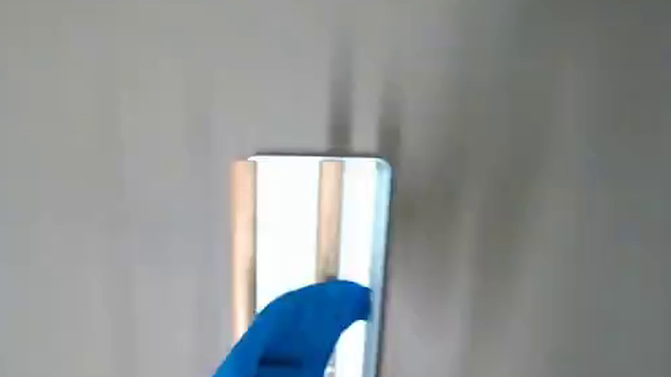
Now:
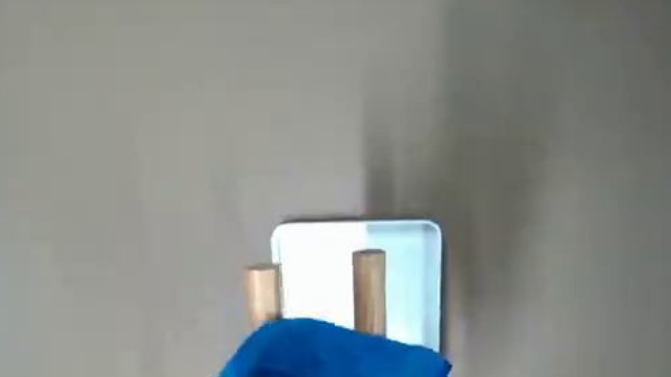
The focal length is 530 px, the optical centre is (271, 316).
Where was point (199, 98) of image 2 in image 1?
[190, 37]
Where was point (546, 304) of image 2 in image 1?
[472, 234]
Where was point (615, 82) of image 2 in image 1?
[533, 51]
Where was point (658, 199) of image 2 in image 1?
[560, 149]
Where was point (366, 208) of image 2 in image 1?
[329, 144]
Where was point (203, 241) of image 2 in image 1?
[183, 168]
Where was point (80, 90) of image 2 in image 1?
[80, 21]
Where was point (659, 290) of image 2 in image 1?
[559, 225]
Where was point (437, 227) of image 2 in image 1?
[388, 166]
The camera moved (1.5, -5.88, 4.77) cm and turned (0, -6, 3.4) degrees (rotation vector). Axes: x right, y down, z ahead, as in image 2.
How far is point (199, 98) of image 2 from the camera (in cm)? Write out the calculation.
Match in image 1: (190, 37)
Lens distortion: small
With the camera's turn undone = (190, 37) rotated by (0, 6, -3.4) degrees = (230, 44)
Disparity in y = 44 - 98 = -54 px
Pixels from centre = 44 - 316 = -272 px
Depth = (focal length * move down - pixels from centre * move ahead) / disparity = (530 * (-5.88) - (-272) * 4.77) / (-54) = (-3116.4 - (-1297.44)) / (-54) = -1818.96 / (-54) = 33.7 cm
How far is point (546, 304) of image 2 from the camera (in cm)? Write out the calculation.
Match in image 1: (472, 234)
Lens distortion: small
With the camera's turn undone = (472, 234) rotated by (0, 6, -3.4) degrees = (533, 216)
Disparity in y = 216 - 304 = -88 px
Pixels from centre = 216 - 316 = -100 px
Depth = (focal length * move down - pixels from centre * move ahead) / disparity = (530 * (-5.88) - (-100) * 4.77) / (-88) = (-3116.4 - (-477)) / (-88) = -2639.4 / (-88) = 30.0 cm
